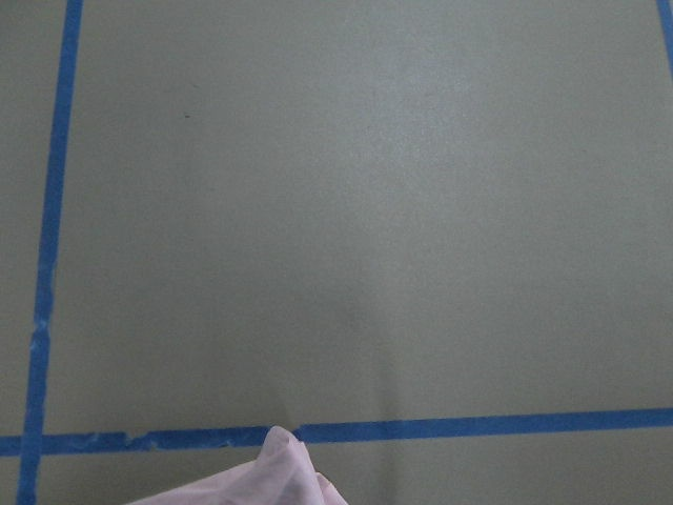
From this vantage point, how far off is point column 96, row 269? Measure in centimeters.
27 centimeters
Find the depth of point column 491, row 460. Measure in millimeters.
262 millimeters
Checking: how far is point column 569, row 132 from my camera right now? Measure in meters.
0.31 meters
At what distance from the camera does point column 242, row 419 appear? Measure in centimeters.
26 centimeters
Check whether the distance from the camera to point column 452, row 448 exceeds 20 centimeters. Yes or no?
yes
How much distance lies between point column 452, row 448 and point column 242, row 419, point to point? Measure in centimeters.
11 centimeters
